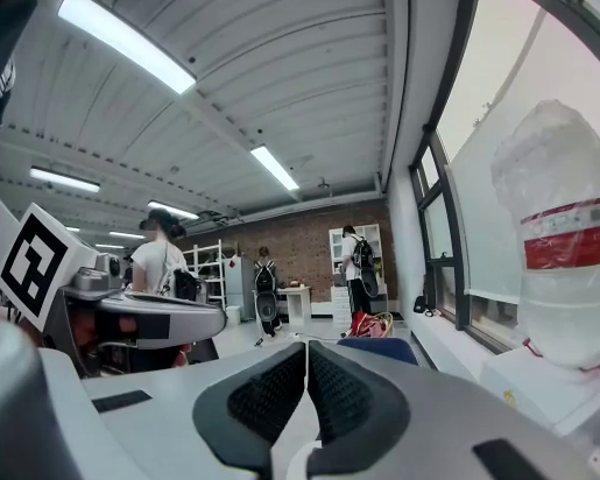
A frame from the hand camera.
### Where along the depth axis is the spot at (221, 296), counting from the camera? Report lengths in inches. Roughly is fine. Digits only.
157

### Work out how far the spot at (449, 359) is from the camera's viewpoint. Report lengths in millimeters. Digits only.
985

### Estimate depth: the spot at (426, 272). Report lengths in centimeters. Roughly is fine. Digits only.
222

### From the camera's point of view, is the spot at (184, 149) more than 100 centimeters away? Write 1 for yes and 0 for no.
1

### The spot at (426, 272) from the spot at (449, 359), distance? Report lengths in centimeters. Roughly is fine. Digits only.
149

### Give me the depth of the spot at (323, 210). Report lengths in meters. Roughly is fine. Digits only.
4.13

